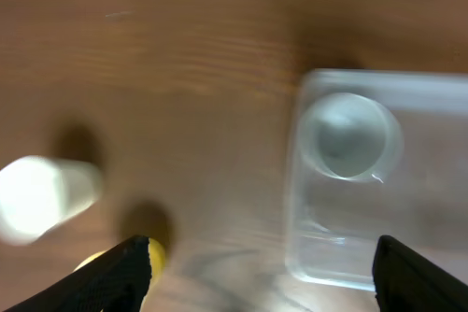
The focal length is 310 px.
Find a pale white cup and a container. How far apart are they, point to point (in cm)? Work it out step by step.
Pale white cup: at (44, 189), depth ≈ 30.4 cm
Container: at (457, 195), depth ≈ 34.4 cm
Offset in the image plane ≈ 44.4 cm
Depth offset = 34.4 - 30.4 = 4.0 cm
Distance = sqrt(offset in the image plane^2 + depth offset^2) = sqrt(44.4^2 + 4.0^2) = 44.6 cm
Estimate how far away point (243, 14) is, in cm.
36.9
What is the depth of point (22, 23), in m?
0.396
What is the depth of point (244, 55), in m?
0.369
